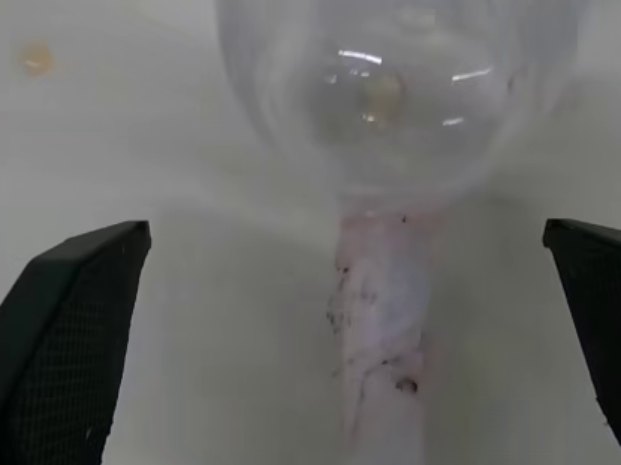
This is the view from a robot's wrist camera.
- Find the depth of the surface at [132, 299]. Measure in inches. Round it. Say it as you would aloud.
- four inches
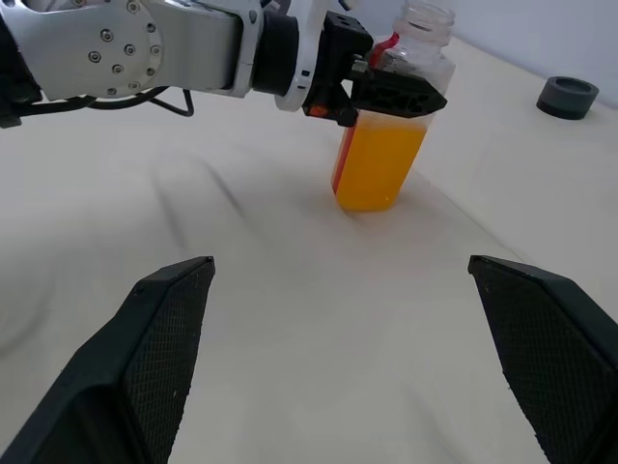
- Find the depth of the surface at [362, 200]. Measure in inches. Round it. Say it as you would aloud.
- fourteen inches
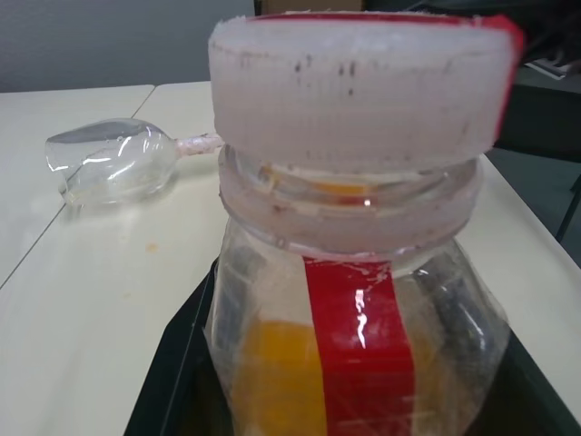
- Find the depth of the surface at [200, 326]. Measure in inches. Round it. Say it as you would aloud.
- three inches
